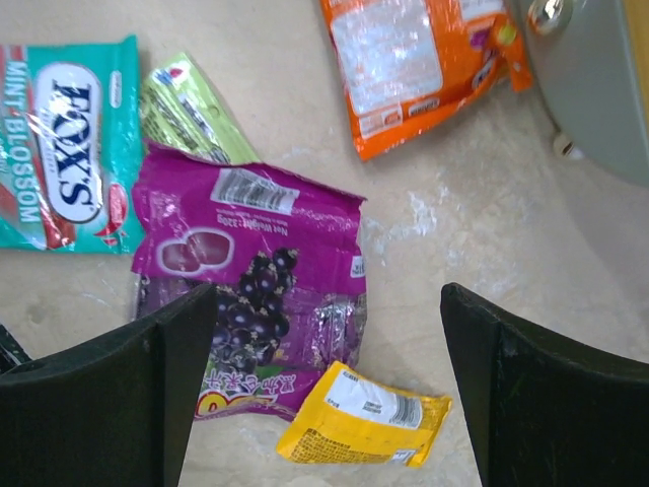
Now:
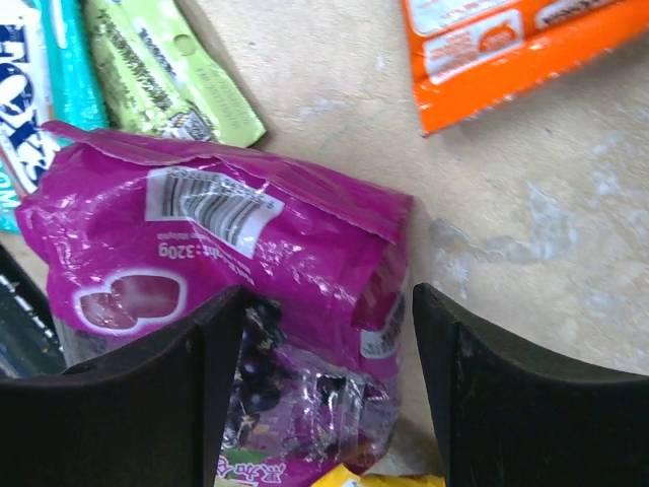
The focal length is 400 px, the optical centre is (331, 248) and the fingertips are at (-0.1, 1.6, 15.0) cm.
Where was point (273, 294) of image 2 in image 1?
[297, 242]
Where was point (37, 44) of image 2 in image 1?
[97, 103]
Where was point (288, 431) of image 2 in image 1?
[297, 351]
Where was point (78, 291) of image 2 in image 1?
[163, 242]
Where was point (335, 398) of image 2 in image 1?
[327, 321]
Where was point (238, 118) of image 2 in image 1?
[245, 156]
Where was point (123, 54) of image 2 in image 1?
[164, 114]
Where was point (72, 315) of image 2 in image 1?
[150, 264]
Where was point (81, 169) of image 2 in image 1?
[166, 170]
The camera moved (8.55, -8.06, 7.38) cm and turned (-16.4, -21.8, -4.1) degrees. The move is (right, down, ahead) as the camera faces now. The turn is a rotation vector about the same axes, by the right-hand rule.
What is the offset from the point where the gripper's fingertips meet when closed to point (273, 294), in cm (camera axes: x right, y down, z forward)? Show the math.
In image 1: (297, 242)
Lens distortion: small
Without the rotation = (297, 242) rotated by (16.4, 21.8, 4.1) degrees = (461, 123)
Disparity in x = 461 - 273 = 188 px
Pixels from centre = 461 - 331 = 130 px
Depth = (focal length * move right - pixels from centre * move ahead) / disparity = (400 * 8.55 - 130 * 7.38) / 188 = (3420 - 959.4) / 188 = 2460.6 / 188 = 13.1 cm
Right of the camera = (x - centre x) * depth / focal length = (273 - 331) * 13.1 / 400 = -1.9 cm
Down from the camera = (y - centre y) * depth / focal length = (294 - 248) * 13.1 / 400 = 1.5 cm
From the fingertips = (right, down, depth) - fingertips = (-1.9, 1.5, 13.1) - (-0.1, 1.6, 15.0) = (-1.8, -0.1, -1.9) cm
If I closed now, would that point be between the fingertips? maybe
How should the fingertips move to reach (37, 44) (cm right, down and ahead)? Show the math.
In image 1: (97, 103)
Lens distortion: small
Without the rotation = (97, 103) rotated by (16.4, 21.8, 4.1) degrees = (266, -26)
Disparity in x = 266 - 37 = 229 px
Pixels from centre = 266 - 331 = -65 px
Depth = (focal length * move right - pixels from centre * move ahead) / disparity = (400 * 8.55 - (-65) * 7.38) / 229 = (3420 - (-479.7)) / 229 = 3899.7 / 229 = 17.0 cm
Right of the camera: about -12.7 cm
Down from the camera: about -8.8 cm
From the fingertips = (right, down, depth) - fingertips = (-12.7, -8.8, 17.0) - (-0.1, 1.6, 15.0) = (-12.6, -10.4, 2.0) cm
If I closed now, would that point be between the fingertips? no
